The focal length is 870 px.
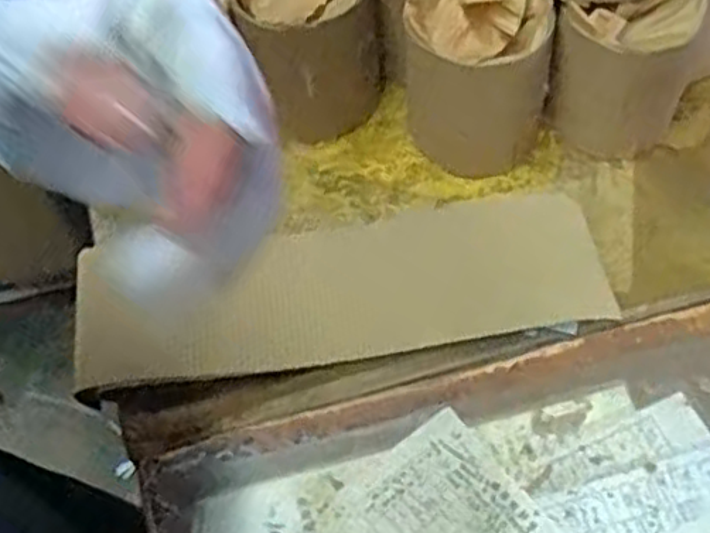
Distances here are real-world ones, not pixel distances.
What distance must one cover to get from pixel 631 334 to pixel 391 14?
311 mm

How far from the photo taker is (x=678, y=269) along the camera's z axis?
0.631 m

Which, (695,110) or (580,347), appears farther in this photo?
(695,110)

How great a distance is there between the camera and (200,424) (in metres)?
0.582

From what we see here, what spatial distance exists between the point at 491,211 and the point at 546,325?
11.2 cm

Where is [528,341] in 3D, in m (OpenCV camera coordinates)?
(0.122, 0.053, 0.601)

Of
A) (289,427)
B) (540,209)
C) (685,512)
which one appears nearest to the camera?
(685,512)

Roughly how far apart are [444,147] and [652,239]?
20.0 centimetres

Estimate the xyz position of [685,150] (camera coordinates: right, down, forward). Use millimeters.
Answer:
(267, -94, 687)

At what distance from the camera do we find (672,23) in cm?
64.4

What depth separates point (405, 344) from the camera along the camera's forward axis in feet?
1.985

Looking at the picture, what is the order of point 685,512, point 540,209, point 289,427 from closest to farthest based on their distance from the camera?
point 685,512 < point 289,427 < point 540,209

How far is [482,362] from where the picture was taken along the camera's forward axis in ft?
1.945

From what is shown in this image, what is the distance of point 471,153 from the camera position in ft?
2.416

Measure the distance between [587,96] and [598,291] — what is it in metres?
0.154

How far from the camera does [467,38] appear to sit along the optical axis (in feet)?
2.115

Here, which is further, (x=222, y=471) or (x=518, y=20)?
(x=518, y=20)

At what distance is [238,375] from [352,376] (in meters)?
0.078

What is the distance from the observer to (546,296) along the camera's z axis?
61.3 cm

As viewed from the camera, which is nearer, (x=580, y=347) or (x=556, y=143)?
(x=580, y=347)

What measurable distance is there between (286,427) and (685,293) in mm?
302

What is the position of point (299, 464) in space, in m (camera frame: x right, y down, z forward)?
(-0.035, 0.127, 0.557)

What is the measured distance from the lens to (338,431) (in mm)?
569
